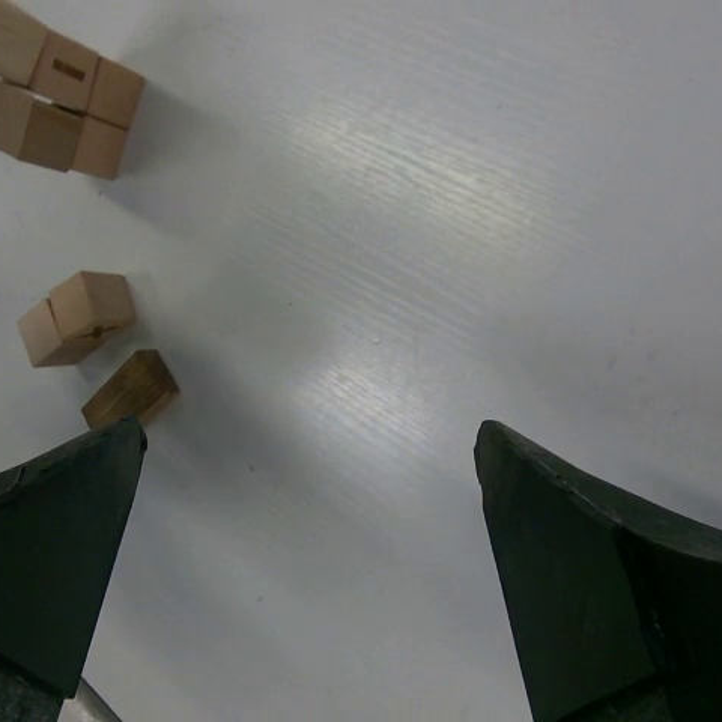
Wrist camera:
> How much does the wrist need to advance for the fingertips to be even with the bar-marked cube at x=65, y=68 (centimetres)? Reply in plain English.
Along the gripper's pointing direction, the bar-marked cube at x=65, y=68 lies ahead of the fingertips by 20.9 centimetres.
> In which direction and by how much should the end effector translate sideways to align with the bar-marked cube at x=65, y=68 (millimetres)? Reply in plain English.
The sideways correction needed to align the end effector with the bar-marked cube at x=65, y=68 is 125 millimetres left.
